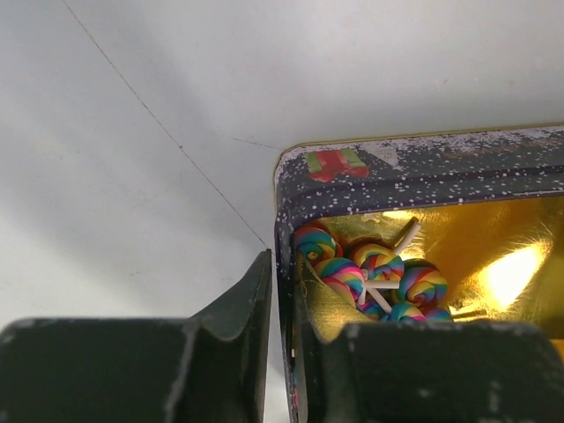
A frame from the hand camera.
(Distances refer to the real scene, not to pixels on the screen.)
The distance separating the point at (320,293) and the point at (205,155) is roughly 7.4 centimeters.
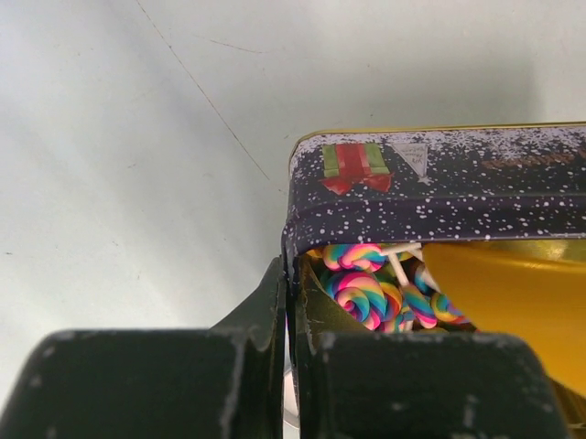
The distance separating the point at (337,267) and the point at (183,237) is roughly 11.7 centimeters.
